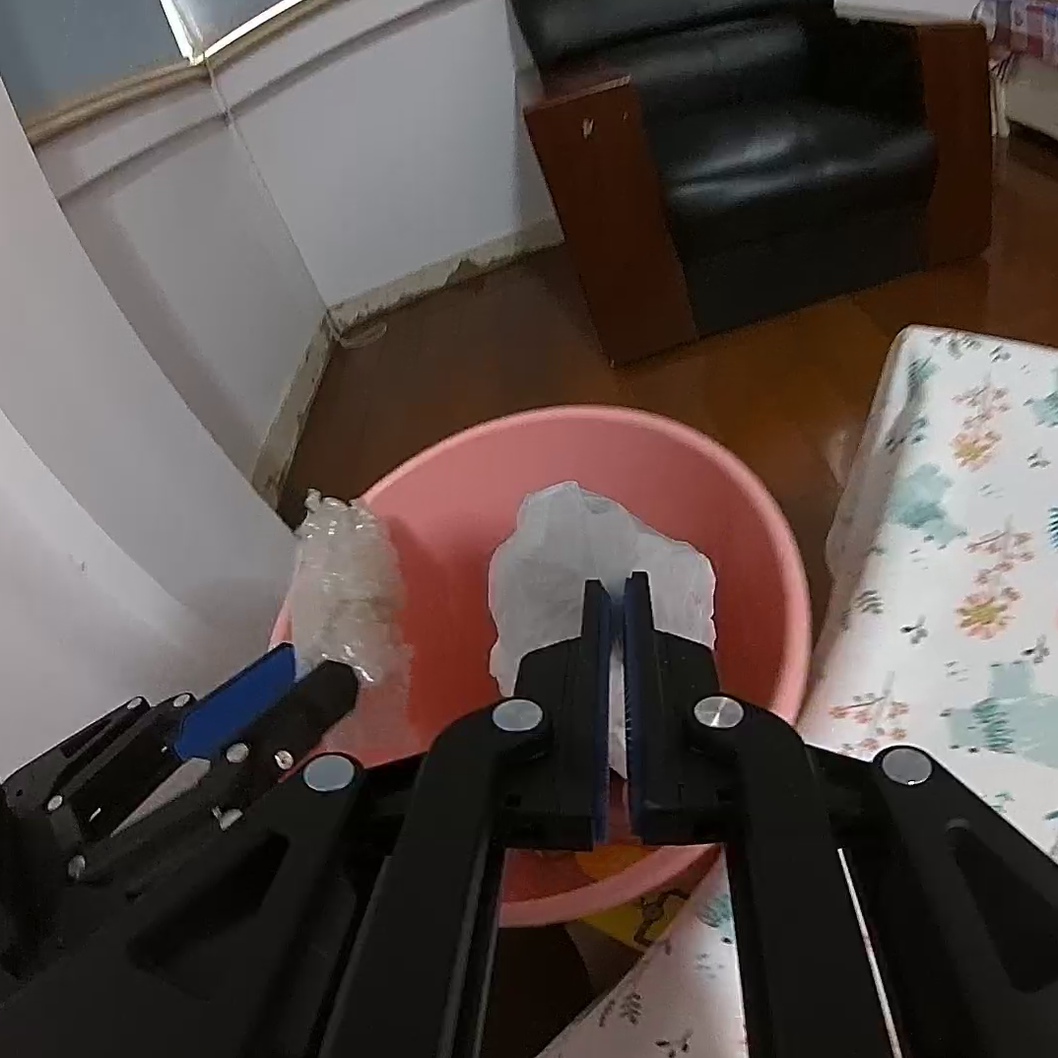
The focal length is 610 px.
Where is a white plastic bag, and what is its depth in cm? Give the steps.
Location: (572, 538)
Opposite edges: (489, 600), (696, 550)
Apparent size = √((696 − 489)² + (600 − 550)²) = 213 px
Physical size ≈ 4.9 cm
Distance from the camera = focal length × physical size / apparent size = 610 × 4.9 / 213 = 14.0 cm
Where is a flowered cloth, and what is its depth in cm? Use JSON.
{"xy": [978, 640], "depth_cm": 18.6}
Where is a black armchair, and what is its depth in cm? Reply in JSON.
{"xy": [748, 151], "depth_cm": 99.1}
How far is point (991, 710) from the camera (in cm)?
16.7
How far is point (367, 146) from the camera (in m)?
1.47
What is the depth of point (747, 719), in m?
0.08
